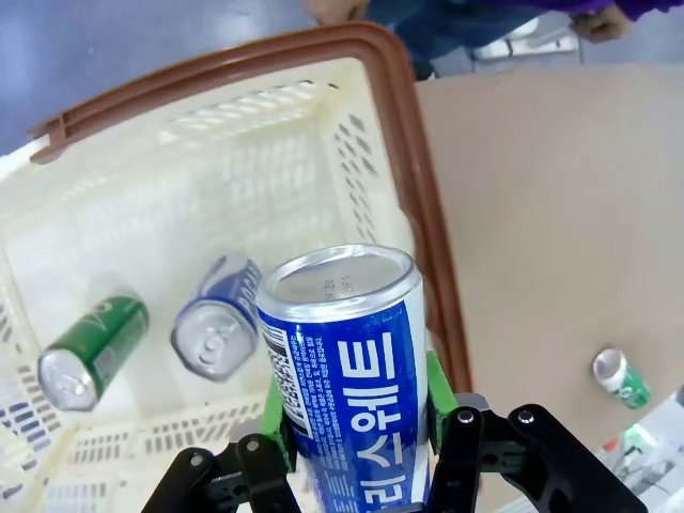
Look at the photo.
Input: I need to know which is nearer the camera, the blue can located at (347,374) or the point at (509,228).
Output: The blue can located at (347,374).
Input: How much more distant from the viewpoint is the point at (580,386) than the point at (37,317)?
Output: Roughly 7.2 in.
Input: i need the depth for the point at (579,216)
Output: Roughly 16.1 in.
